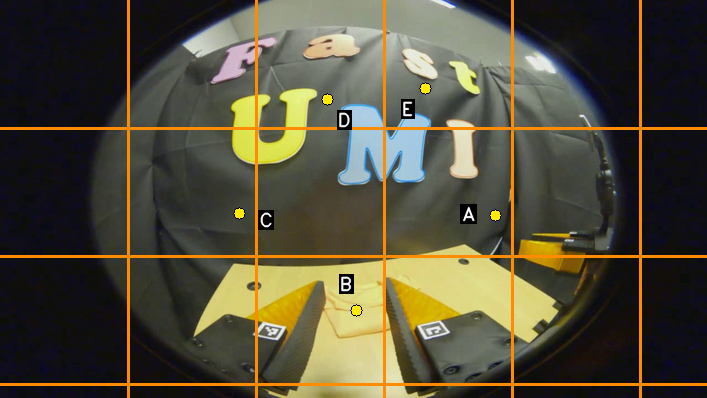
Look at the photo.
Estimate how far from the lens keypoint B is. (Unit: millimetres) 421
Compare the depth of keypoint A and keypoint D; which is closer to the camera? keypoint D
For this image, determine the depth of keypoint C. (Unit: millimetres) 599
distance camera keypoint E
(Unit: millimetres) 609
